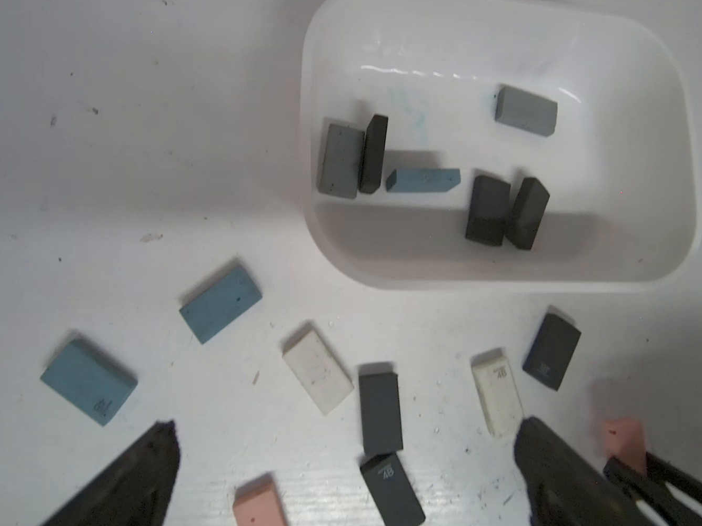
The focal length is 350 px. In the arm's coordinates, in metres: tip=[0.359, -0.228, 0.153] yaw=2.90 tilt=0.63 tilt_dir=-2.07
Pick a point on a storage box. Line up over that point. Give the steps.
Storage box: at (440, 259)
Going straight down, the gripper lands at: (304, 351)
Gap right in the picture ≈ 0.096 m
Gap up in the picture ≈ 0.054 m
Picture right, in the arm's axes = (cos(yaw), sin(yaw)) = (cos(2.90), sin(2.90)) = (-0.971, 0.239)
Picture up, in the arm's axes = (-sin(yaw), cos(yaw)) = (-0.239, -0.971)
Move = gap right × picture right + gap up × picture up = 0.096 × (-0.971, 0.239) + 0.054 × (-0.239, -0.971) = (-0.106, -0.029) m
Goal = tip + move = (0.359, -0.228) + (-0.106, -0.029) = (0.253, -0.257) m
Distance to move = √((-0.106)² + (-0.029)²) = 0.110 m
Lined up before moving (within 0.02 m)? 0.110 ≥ 0.02, so no
